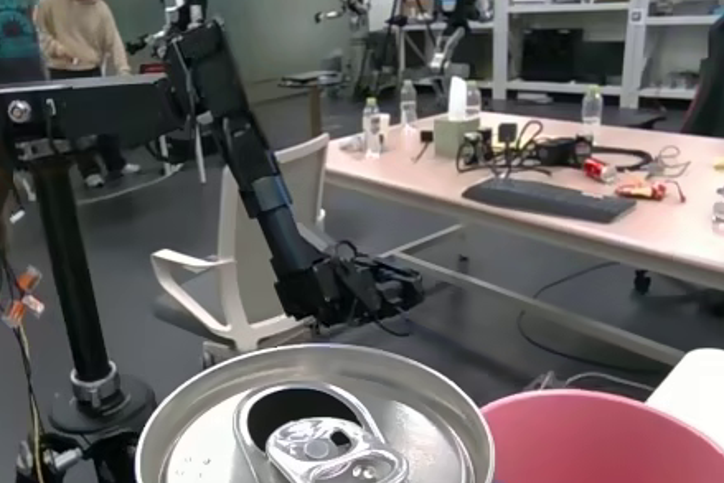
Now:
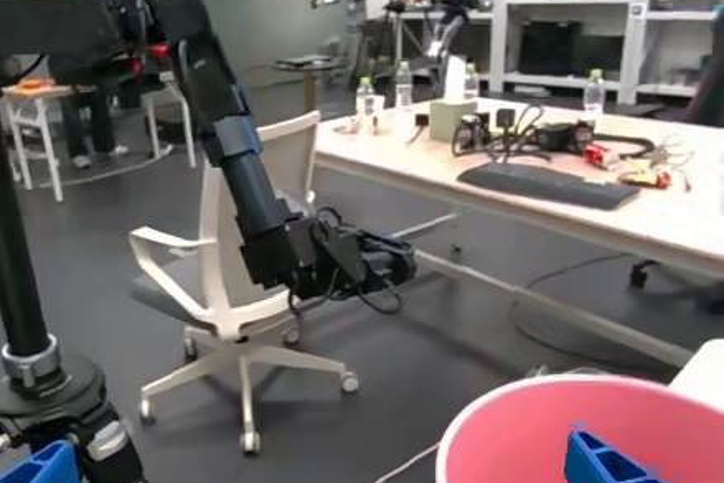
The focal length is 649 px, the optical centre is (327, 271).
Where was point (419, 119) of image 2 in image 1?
[424, 136]
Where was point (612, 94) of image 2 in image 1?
[615, 99]
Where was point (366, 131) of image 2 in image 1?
[373, 149]
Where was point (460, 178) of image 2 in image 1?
[465, 195]
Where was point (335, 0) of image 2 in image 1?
[338, 14]
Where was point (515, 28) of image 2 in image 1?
[516, 37]
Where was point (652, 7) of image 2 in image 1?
[651, 12]
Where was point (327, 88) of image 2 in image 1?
[332, 100]
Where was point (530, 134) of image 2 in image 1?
[531, 148]
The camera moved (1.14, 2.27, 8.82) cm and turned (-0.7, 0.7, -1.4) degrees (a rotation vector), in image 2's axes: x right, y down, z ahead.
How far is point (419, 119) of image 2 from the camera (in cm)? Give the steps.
In image 1: (424, 136)
Lens distortion: small
Without the rotation = (424, 136) rotated by (0.7, -0.7, 1.4) degrees = (420, 130)
Shift in y = 130 − 119 = 11 px
Pixels from centre = 130 − 271 = -141 px
Depth = (focal length × move down − pixels from centre × move ahead) ÷ shift = (649 × 2.27 − (-141) × 8.82) ÷ 11 = (1473.23 − (-1243.62)) ÷ 11 = 2716.85 ÷ 11 = 247.0 cm
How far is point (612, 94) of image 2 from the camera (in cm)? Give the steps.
In image 1: (615, 99)
Lens distortion: small
Without the rotation = (615, 99) rotated by (0.7, -0.7, 1.4) degrees = (611, 98)
Shift in y = 98 − 94 = 4 px, too small to triangulate
Depth by eye ≈ 647.6 cm
